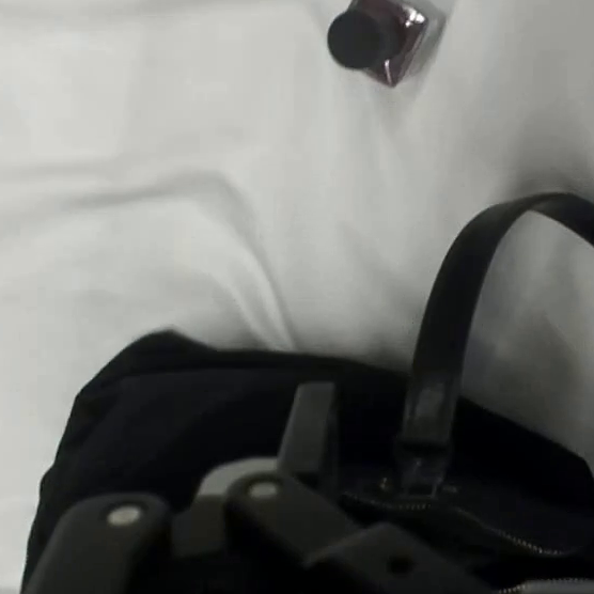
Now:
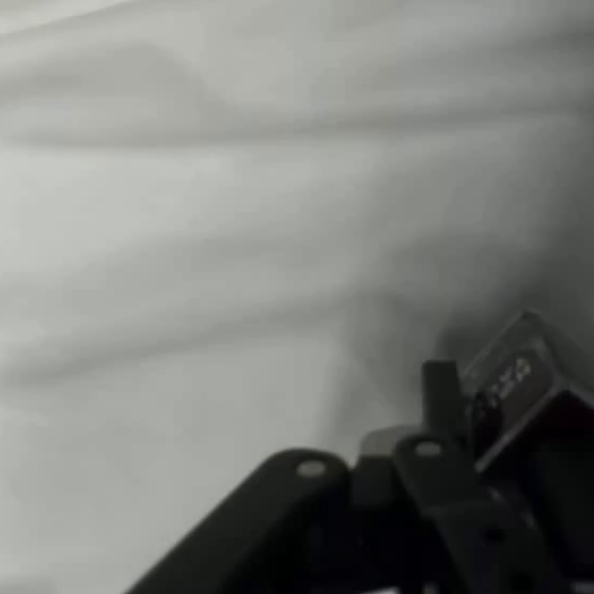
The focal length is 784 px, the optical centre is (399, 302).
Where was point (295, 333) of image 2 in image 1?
out of view
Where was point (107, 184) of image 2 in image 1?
out of view
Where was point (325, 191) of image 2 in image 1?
out of view
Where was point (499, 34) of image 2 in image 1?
out of view
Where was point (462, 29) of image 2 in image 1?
out of view
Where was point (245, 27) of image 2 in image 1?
out of view
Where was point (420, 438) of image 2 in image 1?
on the gripper
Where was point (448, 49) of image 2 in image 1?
out of view
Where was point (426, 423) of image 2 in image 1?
on the gripper
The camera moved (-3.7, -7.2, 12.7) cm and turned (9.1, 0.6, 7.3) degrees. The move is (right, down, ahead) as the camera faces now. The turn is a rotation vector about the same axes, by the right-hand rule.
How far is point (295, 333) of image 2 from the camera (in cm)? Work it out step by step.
Match in image 1: out of view, so can't triangulate
Depth by eye ≈ 19.6 cm
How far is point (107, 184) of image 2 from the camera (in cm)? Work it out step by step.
Match in image 1: out of view, so can't triangulate
Depth by eye ≈ 19.3 cm
